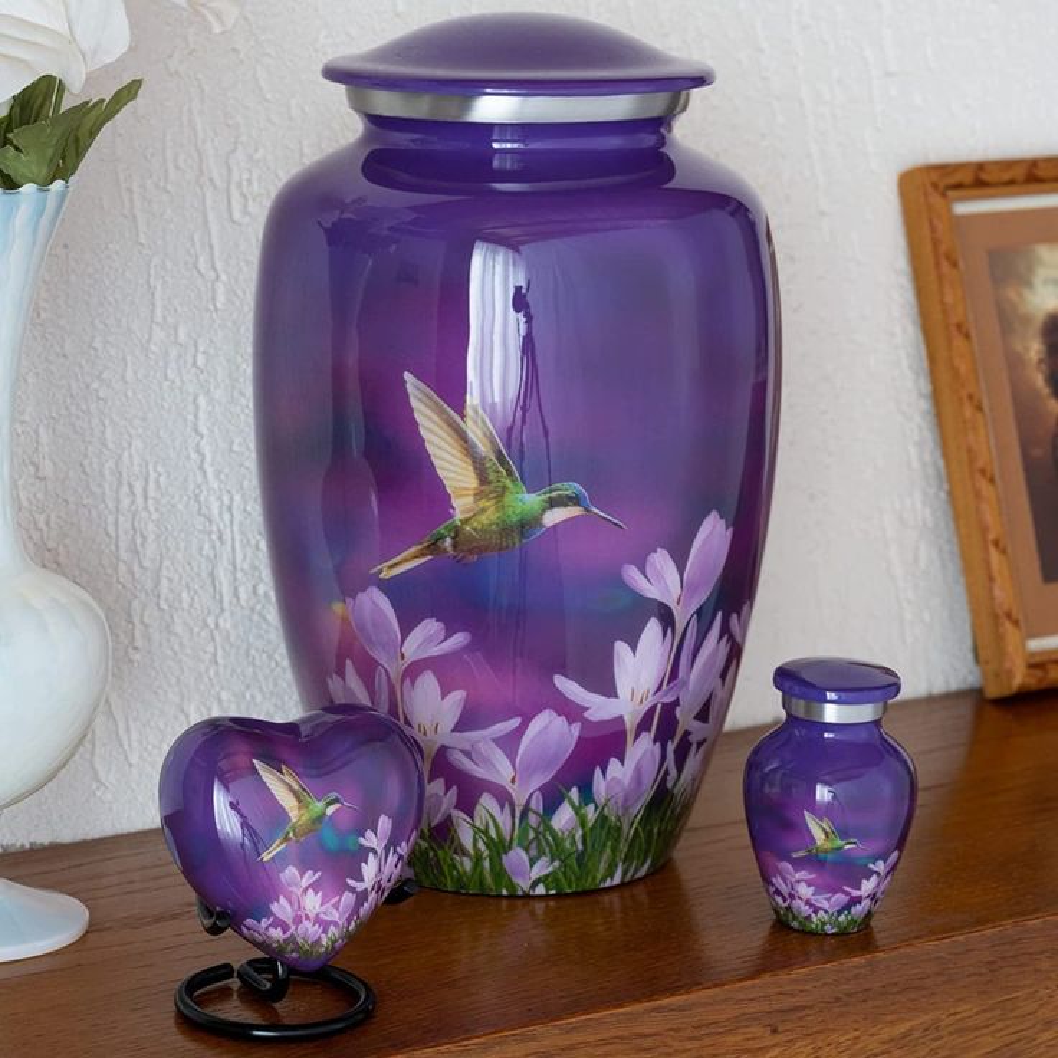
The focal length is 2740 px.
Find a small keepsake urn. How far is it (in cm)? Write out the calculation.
Location: (830, 795)
Edge pixels: (821, 930), (838, 660)
Apparent span = √((838 - 821)² + (930 - 660)²) = 271 px
Physical span ≈ 7.9 cm
Depth = focal length · physical span / apparent span = 2740 · 7.9 / 271 = 79.9 cm
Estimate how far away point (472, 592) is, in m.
0.80
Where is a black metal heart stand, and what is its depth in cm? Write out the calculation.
Location: (273, 989)
Edge pixels: (176, 998), (362, 981)
Apparent span = √((362 - 176)² + (998 - 981)²) = 187 px
Physical span ≈ 5.3 cm
Depth = focal length · physical span / apparent span = 2740 · 5.3 / 187 = 77.7 cm
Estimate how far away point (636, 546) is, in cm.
80.3
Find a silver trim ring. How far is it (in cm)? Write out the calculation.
Location: (515, 105)
Edge pixels: (351, 105), (684, 108)
Apparent span = √((684 - 351)² + (108 - 105)²) = 333 px
Physical span ≈ 9.7 cm
Depth = focal length · physical span / apparent span = 2740 · 9.7 / 333 = 79.8 cm
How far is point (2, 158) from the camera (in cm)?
75.0
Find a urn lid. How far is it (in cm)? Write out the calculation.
Location: (516, 72)
Edge pixels: (324, 69), (712, 75)
Apparent span = √((712 - 324)² + (75 - 69)²) = 388 px
Physical span ≈ 11.3 cm
Depth = focal length · physical span / apparent span = 2740 · 11.3 / 388 = 79.8 cm
